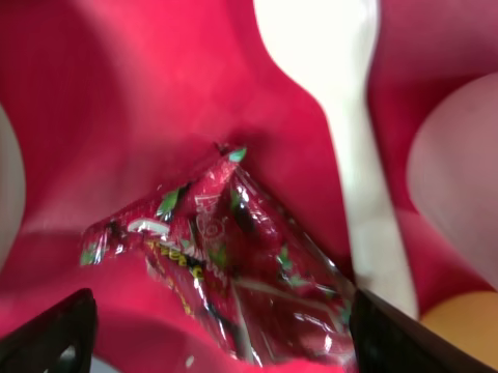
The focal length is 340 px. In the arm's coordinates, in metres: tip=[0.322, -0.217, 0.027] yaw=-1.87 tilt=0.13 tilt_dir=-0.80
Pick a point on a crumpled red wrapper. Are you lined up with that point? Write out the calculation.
Crumpled red wrapper: at (226, 258)
Going straight down, the gripper lands at: (221, 275)
Gap right in the picture ≈ 0.002 m
Gap up in the picture ≈ 0.005 m
Picture right, in the arm's axes = (cos(yaw), sin(yaw)) = (cos(-1.87), sin(-1.87)) = (-0.295, -0.956)
Picture up, in the arm's axes = (-sin(yaw), cos(yaw)) = (0.956, -0.295)
Move = gap right * picture right + gap up * picture up = 0.002 * (-0.295, -0.956) + 0.005 * (0.956, -0.295) = (0.004, -0.003) m
Goal = tip + move = (0.322, -0.217) + (0.004, -0.003) = (0.326, -0.220) m
Distance to move = sqrt(0.004^2 + (-0.003)^2) = 0.005 m
Lined up (within 0.02 m)? 0.005 < 0.02, so yes
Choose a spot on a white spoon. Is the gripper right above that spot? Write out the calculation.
White spoon: at (340, 104)
Going straight down, the gripper lands at: (221, 275)
Gap right in the picture ≈ 0.038 m
Gap up in the picture ≈ 0.053 m
Picture right, in the arm's axes = (cos(yaw), sin(yaw)) = (cos(-1.87), sin(-1.87)) = (-0.295, -0.956)
Picture up, in the arm's axes = (-sin(yaw), cos(yaw)) = (0.956, -0.295)
Move = gap right * picture right + gap up * picture up = 0.038 * (-0.295, -0.956) + 0.053 * (0.956, -0.295) = (0.039, -0.052) m
Goal = tip + move = (0.322, -0.217) + (0.039, -0.052) = (0.361, -0.269) m
Distance to move = sqrt(0.039^2 + (-0.052)^2) = 0.065 m
Lined up (within 0.02 m)? 0.065 >= 0.02, so no
